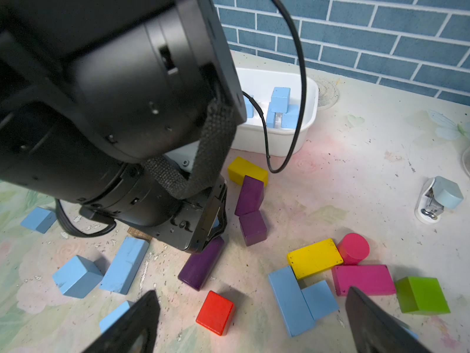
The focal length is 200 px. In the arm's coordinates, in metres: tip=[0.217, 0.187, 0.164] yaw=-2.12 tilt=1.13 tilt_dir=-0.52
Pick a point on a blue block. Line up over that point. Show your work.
Blue block: at (120, 275)
Going straight down, the gripper lands at: (255, 327)
Offset right in the picture ≈ -0.161 m
Offset up in the picture ≈ 0.045 m
Picture right, in the arm's axes = (cos(yaw), sin(yaw)) = (cos(-2.12), sin(-2.12)) = (-0.522, -0.853)
Picture up, in the arm's axes = (-sin(yaw), cos(yaw)) = (0.853, -0.522)
Move = offset right × picture right + offset up × picture up = -0.161 × (-0.522, -0.853) + 0.045 × (0.853, -0.522) = (0.122, 0.114) m
Goal = tip + move = (0.217, 0.187) + (0.122, 0.114) = (0.339, 0.301) m
Length of the move = √(0.122² + 0.114²) = 0.167 m
Already lined up (within 0.02 m)? 0.167 ≥ 0.02, so no
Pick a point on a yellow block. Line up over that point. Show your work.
Yellow block: at (310, 260)
Going straight down, the gripper lands at: (255, 327)
Offset right in the picture ≈ 0.067 m
Offset up in the picture ≈ 0.061 m
Picture right, in the arm's axes = (cos(yaw), sin(yaw)) = (cos(-2.12), sin(-2.12)) = (-0.522, -0.853)
Picture up, in the arm's axes = (-sin(yaw), cos(yaw)) = (0.853, -0.522)
Move = offset right × picture right + offset up × picture up = 0.067 × (-0.522, -0.853) + 0.061 × (0.853, -0.522) = (0.017, -0.089) m
Goal = tip + move = (0.217, 0.187) + (0.017, -0.089) = (0.234, 0.098) m
Length of the move = √(0.017² + (-0.089)²) = 0.091 m
Already lined up (within 0.02 m)? 0.091 ≥ 0.02, so no
